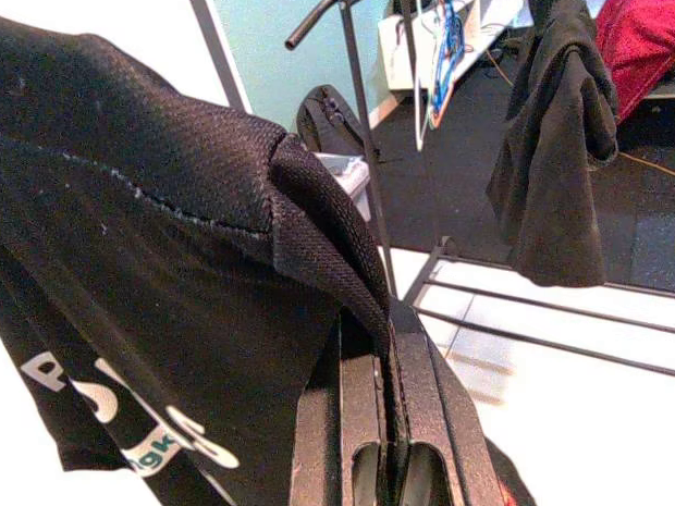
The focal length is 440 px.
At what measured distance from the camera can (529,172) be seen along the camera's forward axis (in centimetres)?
62.0

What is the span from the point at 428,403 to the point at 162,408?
0.181 metres

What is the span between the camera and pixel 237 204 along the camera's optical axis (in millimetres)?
69

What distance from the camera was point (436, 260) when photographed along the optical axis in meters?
1.260

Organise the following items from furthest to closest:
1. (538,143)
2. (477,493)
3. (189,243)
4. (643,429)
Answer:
1. (643,429)
2. (538,143)
3. (189,243)
4. (477,493)

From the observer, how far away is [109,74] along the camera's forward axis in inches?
2.98

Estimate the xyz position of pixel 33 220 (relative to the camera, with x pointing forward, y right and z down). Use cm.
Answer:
(12.8, -9.0, -1.0)

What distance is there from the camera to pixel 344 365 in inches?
3.05

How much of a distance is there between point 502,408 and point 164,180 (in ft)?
3.314

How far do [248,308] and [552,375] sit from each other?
40.27 inches

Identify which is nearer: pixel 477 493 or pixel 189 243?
pixel 477 493

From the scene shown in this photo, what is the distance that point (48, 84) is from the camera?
0.083m

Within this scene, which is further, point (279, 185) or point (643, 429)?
point (643, 429)

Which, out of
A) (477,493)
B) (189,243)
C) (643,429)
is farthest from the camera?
(643,429)

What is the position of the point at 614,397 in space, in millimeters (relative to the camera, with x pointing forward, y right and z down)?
(897, 565, 295)

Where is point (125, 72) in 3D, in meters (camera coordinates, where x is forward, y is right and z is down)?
(0.075, -0.037, -0.031)

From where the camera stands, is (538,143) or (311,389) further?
(538,143)

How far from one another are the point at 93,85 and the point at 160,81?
0.012 metres

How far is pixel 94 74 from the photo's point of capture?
0.077 metres

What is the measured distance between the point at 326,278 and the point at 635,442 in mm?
1012

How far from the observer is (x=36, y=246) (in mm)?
138

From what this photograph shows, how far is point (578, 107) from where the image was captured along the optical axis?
526 mm

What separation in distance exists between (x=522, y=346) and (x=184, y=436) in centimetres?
96.5
